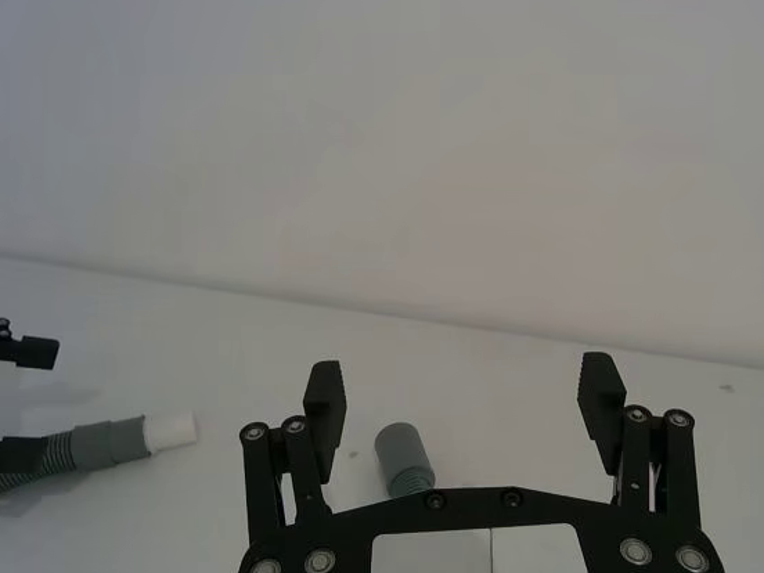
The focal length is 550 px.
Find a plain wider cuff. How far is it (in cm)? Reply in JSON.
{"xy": [403, 457], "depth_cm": 28.3}
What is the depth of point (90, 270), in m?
0.506
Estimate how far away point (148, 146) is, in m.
0.438
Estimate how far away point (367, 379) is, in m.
0.398
